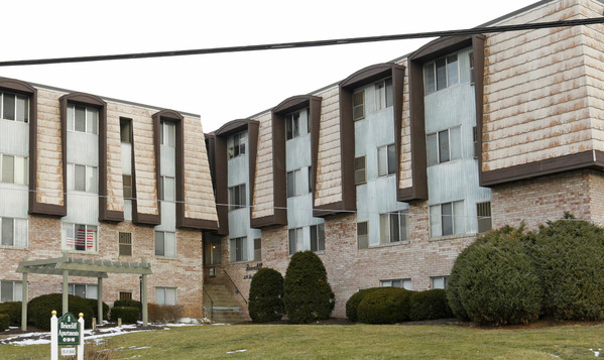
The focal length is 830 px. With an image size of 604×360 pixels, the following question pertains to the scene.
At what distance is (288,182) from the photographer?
41750 millimetres

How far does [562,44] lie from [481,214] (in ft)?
22.6

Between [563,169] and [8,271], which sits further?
[8,271]

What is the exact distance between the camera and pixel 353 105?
3752 centimetres

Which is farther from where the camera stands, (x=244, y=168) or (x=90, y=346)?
(x=244, y=168)

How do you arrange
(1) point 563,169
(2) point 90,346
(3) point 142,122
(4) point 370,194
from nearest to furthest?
(2) point 90,346
(1) point 563,169
(4) point 370,194
(3) point 142,122

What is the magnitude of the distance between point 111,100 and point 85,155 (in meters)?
3.34

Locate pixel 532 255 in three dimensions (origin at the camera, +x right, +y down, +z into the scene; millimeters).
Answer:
(6486, 2125, 23270)

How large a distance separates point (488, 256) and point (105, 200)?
22479 millimetres

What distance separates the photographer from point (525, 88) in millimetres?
28993

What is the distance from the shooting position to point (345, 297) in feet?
121

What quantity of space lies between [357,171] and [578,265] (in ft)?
51.7

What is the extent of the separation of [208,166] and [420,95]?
14.9 m

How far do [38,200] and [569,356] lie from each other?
27789 mm

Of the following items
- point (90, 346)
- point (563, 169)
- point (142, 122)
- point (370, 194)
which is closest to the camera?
point (90, 346)

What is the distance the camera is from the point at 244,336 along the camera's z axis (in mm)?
24555

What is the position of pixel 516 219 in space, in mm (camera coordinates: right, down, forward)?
(7598, 1392, 29299)

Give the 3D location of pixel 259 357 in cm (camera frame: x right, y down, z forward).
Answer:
(-95, 397, 1855)

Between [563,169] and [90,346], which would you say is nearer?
[90,346]

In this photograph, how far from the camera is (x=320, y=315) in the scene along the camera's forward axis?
35.3 m

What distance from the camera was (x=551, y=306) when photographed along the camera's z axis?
22.7m

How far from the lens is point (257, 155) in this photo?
4343 centimetres

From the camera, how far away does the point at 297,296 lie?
35.3 m
